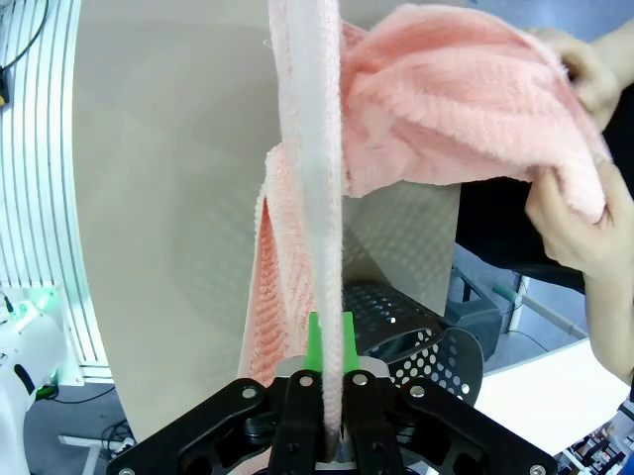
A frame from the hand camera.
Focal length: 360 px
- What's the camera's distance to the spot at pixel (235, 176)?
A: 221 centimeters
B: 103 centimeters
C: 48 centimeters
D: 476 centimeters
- C
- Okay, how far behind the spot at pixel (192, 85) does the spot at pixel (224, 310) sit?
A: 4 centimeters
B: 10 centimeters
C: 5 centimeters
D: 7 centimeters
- B
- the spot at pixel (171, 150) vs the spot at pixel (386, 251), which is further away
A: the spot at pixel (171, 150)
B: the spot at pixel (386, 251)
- B
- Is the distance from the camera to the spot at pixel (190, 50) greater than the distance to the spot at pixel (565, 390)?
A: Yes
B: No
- B
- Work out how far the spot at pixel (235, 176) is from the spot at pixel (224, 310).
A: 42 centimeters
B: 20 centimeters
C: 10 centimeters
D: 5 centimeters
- B
